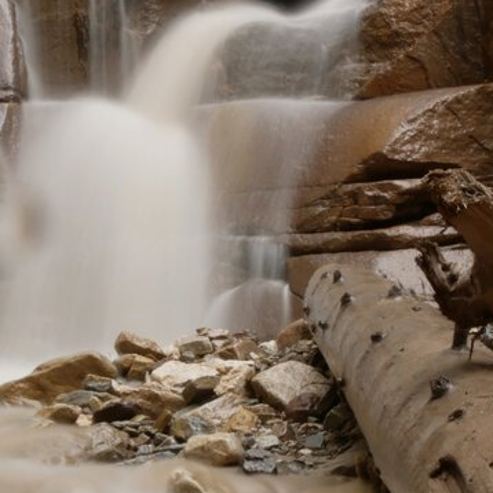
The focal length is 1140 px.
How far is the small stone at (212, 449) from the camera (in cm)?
492.8
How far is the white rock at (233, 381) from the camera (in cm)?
612.9
